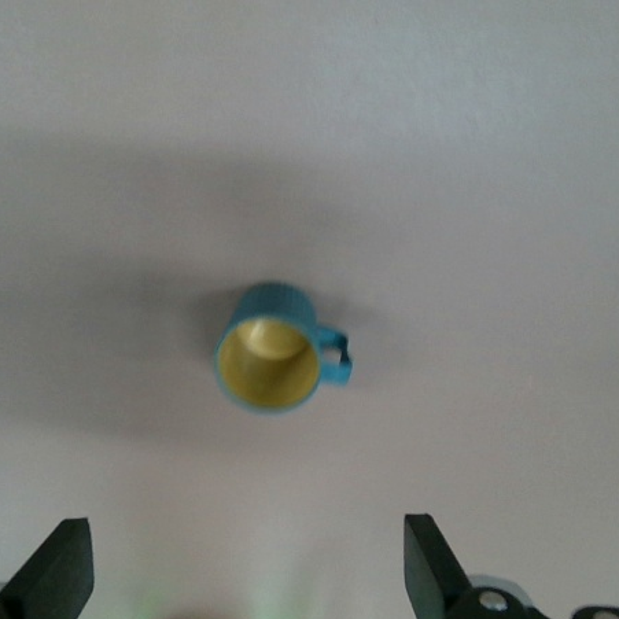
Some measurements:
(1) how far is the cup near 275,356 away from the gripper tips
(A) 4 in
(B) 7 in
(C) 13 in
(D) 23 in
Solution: C
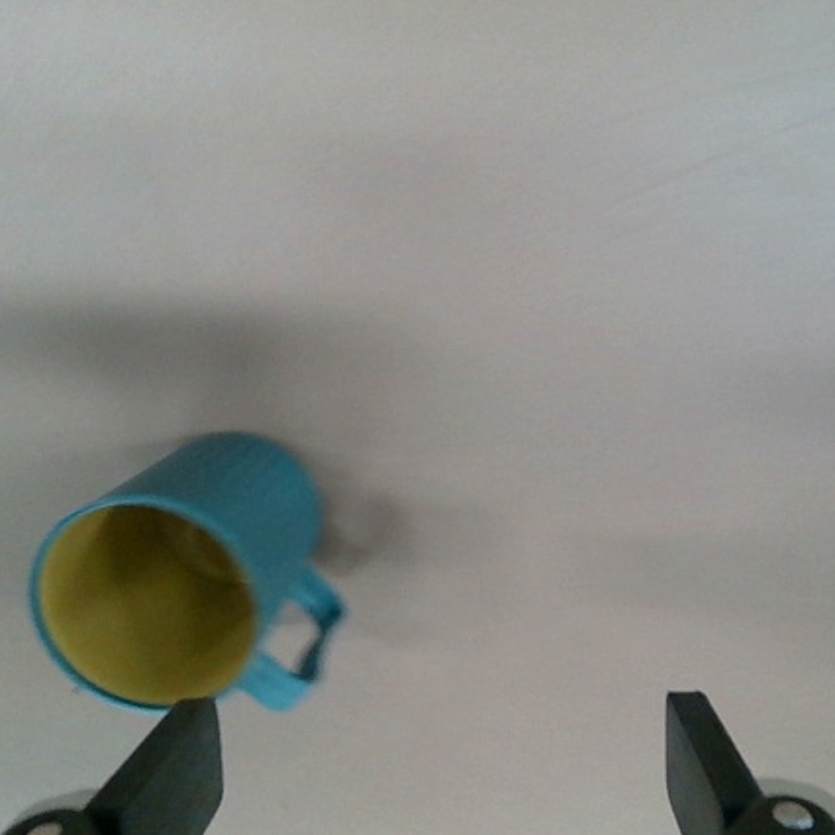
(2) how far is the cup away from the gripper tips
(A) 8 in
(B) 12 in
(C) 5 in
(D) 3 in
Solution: A
